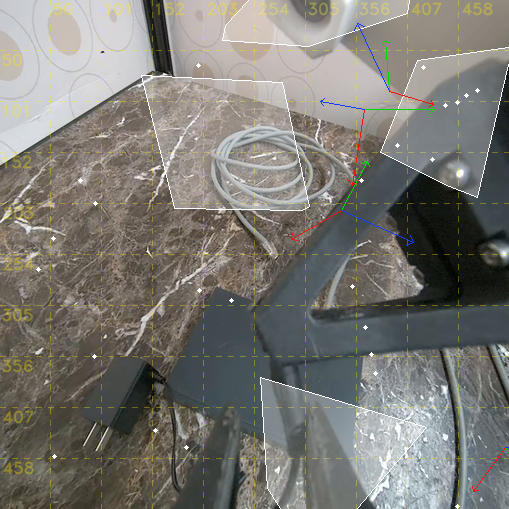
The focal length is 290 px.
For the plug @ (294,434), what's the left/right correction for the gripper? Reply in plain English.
0.8 centimeters to the right to line up with the plug @ (294,434).

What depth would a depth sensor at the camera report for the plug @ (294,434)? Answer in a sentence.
I'd say 8.5 centimeters.

